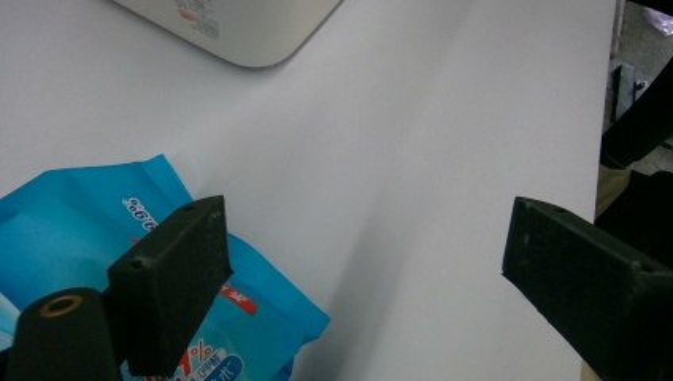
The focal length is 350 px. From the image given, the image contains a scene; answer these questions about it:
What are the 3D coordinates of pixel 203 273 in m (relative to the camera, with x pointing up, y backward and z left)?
(-0.020, -0.081, 0.031)

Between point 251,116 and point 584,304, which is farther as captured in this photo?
point 251,116

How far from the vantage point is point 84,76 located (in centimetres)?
20.6

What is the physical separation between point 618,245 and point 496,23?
0.863 feet

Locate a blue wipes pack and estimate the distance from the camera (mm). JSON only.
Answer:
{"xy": [72, 230], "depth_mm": 108}

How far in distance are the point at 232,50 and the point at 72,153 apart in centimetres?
10.5

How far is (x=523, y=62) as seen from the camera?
263mm

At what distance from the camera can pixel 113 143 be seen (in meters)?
0.19

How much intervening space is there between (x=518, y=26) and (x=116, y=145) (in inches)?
12.00

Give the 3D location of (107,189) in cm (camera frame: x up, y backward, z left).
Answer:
(0.0, -13.0, 8.7)

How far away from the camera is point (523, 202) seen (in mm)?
92

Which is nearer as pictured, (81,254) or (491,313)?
(81,254)

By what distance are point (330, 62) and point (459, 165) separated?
11.1 cm

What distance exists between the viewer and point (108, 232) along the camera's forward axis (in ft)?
0.38

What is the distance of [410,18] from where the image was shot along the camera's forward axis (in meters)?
0.27

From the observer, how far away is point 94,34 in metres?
0.22

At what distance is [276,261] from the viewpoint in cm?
17.9

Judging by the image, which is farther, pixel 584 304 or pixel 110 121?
pixel 110 121
